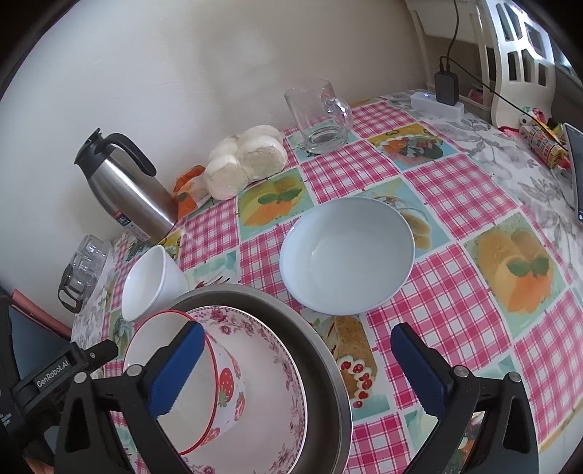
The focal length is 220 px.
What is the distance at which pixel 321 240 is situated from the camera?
21.8cm

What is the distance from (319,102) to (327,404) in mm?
367

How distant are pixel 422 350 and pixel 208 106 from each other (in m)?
0.570

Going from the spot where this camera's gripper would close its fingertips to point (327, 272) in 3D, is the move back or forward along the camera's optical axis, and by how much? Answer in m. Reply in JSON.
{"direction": "forward", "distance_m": 0.074}

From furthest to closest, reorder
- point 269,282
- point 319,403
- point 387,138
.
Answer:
1. point 387,138
2. point 269,282
3. point 319,403

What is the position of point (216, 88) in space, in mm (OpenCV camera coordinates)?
(-179, -382, 377)

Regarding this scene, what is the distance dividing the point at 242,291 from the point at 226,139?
0.334 metres

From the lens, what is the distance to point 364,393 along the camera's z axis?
0.158 m

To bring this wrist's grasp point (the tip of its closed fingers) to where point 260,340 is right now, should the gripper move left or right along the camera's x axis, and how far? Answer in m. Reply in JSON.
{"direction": "left", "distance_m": 0.030}

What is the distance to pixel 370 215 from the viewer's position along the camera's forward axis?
0.198 metres

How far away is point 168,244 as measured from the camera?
0.391m

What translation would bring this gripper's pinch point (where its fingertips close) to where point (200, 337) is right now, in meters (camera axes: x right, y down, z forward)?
(-0.051, 0.005, -0.025)

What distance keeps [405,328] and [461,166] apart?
28.1 cm

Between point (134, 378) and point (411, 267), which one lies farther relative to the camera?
point (411, 267)

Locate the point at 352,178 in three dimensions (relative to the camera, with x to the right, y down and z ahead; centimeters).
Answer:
(8.0, -11.0, 29.1)

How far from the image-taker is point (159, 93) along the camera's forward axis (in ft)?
1.103

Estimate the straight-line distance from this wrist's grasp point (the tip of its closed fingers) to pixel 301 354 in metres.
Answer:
0.036

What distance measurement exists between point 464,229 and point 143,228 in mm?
532

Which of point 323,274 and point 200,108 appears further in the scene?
point 200,108

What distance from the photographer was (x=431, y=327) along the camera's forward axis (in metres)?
0.165

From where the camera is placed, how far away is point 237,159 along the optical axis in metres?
0.330

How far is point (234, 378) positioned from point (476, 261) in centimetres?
24.2

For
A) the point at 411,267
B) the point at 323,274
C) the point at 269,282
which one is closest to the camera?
the point at 411,267

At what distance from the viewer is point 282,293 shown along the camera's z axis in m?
0.241

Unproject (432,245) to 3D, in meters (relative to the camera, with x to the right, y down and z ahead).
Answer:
(0.143, -0.012, 0.202)

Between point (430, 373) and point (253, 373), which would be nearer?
point (430, 373)

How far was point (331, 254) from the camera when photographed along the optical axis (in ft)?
0.692
